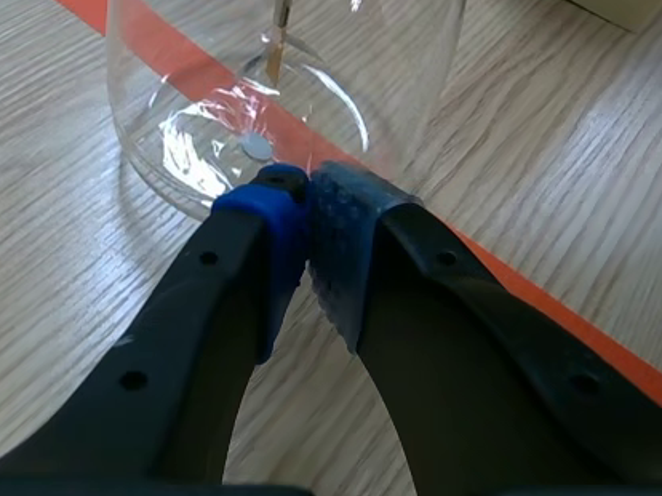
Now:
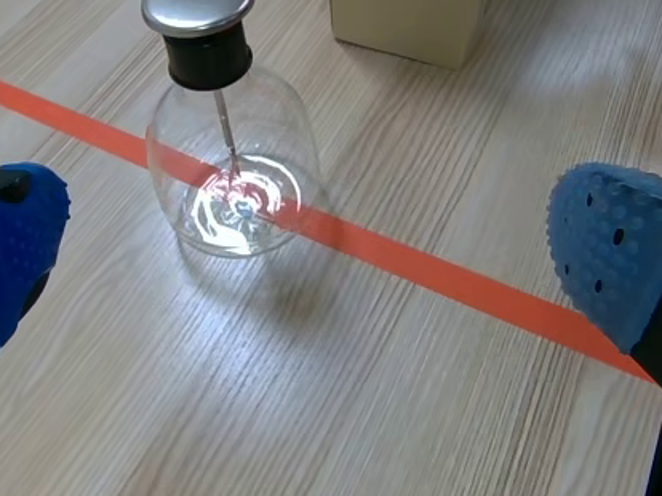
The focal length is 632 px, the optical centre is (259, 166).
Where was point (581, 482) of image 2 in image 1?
out of view
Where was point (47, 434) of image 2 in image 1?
out of view
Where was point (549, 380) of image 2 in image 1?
out of view
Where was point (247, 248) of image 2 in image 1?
hidden
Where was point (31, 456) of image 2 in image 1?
out of view
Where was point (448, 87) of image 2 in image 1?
[620, 53]
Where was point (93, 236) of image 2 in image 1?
out of view
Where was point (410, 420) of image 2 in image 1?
out of view
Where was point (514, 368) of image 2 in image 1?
out of view
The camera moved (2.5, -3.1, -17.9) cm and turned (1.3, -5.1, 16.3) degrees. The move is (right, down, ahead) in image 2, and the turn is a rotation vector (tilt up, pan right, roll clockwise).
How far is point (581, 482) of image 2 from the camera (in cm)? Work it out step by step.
Same point in image 1: out of view, so can't triangulate
Depth by eye: about 27.0 cm
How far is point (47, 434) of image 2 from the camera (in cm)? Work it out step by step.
Same point in image 1: out of view, so can't triangulate
Depth by eye: about 31.9 cm
